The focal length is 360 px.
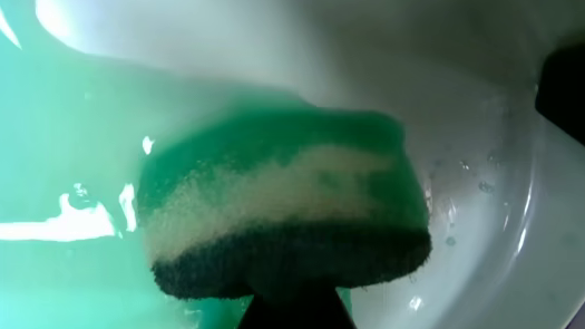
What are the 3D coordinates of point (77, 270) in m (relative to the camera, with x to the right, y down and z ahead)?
(-0.049, 0.024, 0.082)

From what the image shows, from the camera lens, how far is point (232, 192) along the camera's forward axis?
0.253 ft

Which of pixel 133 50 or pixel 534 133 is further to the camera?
pixel 534 133

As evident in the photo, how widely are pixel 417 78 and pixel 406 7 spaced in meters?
0.016

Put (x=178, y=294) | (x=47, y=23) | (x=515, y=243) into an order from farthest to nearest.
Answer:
(x=515, y=243) > (x=178, y=294) > (x=47, y=23)

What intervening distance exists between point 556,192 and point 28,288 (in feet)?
0.472

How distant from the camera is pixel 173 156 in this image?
7.7cm

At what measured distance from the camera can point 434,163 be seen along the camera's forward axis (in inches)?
3.65

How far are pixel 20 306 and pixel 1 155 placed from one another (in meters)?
0.037

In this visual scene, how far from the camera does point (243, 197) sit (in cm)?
7.7

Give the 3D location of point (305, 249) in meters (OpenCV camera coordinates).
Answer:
(0.003, 0.019, 0.080)

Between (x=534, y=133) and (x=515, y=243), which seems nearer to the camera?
(x=534, y=133)

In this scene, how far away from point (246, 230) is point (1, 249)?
52 mm

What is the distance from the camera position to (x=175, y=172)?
3.07 inches

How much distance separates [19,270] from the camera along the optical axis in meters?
0.079

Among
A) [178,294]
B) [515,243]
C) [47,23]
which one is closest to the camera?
[47,23]

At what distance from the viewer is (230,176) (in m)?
0.077

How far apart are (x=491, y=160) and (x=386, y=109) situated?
0.121 feet

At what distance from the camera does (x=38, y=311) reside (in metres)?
0.084

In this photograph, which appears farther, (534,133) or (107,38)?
(534,133)

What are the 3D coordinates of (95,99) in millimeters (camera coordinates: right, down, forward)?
(-37, -12, 69)

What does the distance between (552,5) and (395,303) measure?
0.091 meters

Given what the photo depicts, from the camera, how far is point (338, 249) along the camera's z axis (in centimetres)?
8.1
